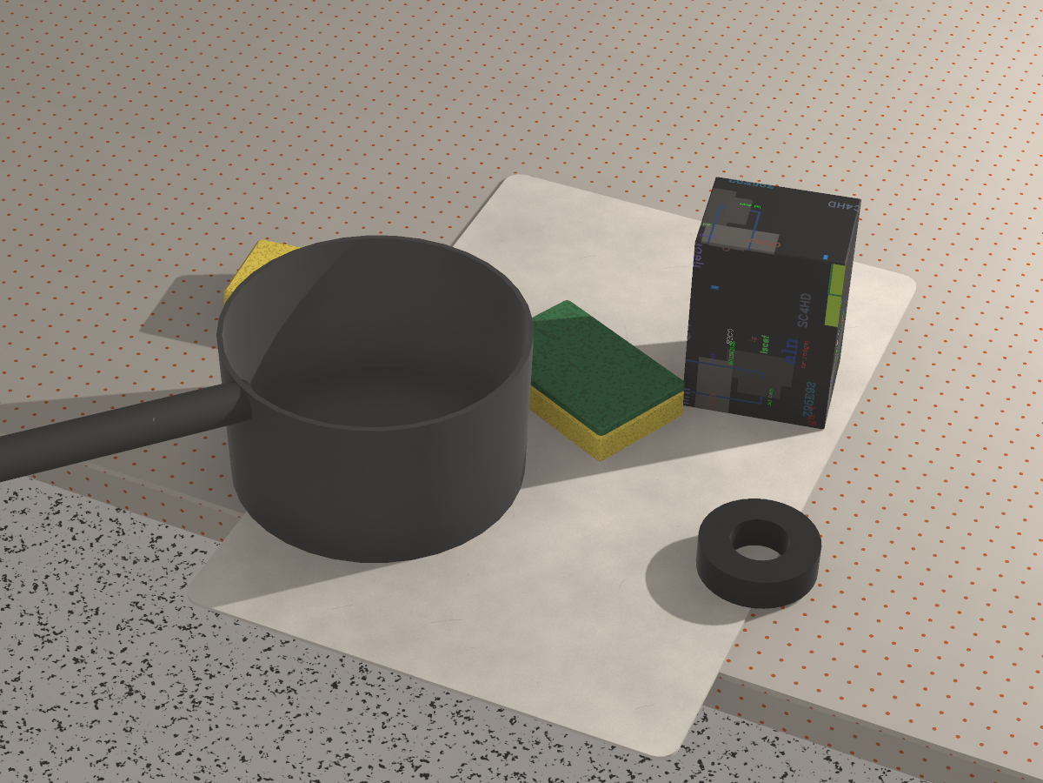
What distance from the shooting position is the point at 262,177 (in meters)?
1.591

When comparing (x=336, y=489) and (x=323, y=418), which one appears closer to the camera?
(x=336, y=489)

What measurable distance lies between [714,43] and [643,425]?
440 millimetres

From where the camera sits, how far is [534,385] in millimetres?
1393

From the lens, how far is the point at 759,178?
1.601 m

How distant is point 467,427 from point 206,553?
124.1 centimetres

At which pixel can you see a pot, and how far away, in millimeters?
(355,369), 1430 millimeters

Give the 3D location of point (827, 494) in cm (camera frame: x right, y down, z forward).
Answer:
(17.0, 5.7, 136.3)

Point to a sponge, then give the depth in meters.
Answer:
[597, 383], 1.391 meters

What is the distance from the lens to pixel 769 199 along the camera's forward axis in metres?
1.373

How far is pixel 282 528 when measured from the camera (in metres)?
1.315

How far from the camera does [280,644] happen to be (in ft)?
7.778

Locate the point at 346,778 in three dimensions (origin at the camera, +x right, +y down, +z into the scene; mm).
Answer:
(-160, 354, 2241)

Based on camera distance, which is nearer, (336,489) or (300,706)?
(336,489)

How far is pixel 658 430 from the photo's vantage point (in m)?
1.400

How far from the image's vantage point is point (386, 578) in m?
1.301

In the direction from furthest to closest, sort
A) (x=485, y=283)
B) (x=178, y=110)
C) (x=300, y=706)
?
(x=300, y=706) > (x=178, y=110) > (x=485, y=283)

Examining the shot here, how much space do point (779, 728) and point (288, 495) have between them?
284mm

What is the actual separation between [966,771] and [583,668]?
0.199 meters
